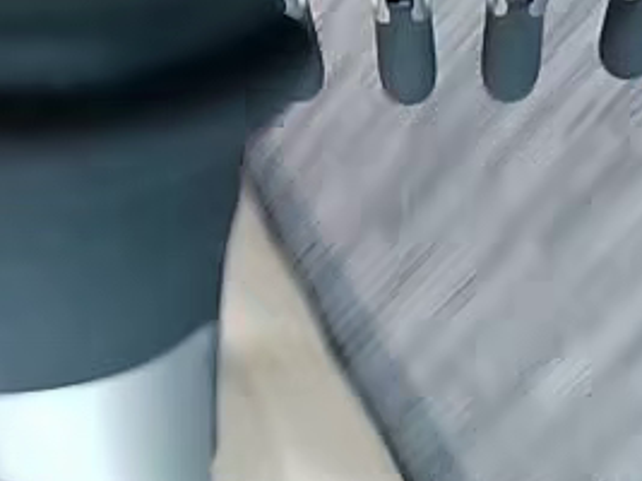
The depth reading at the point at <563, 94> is 71.3 cm.
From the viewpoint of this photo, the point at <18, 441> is 5.6 cm away.
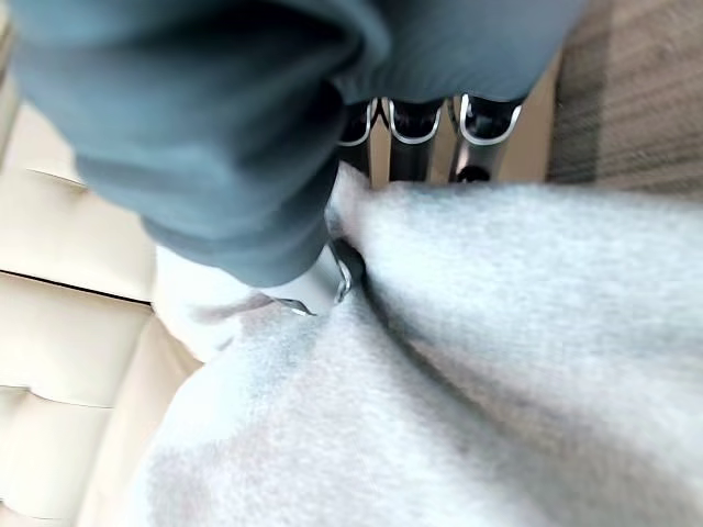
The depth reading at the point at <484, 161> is 11.4 cm.
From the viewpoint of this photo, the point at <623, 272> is 8.7 cm away.
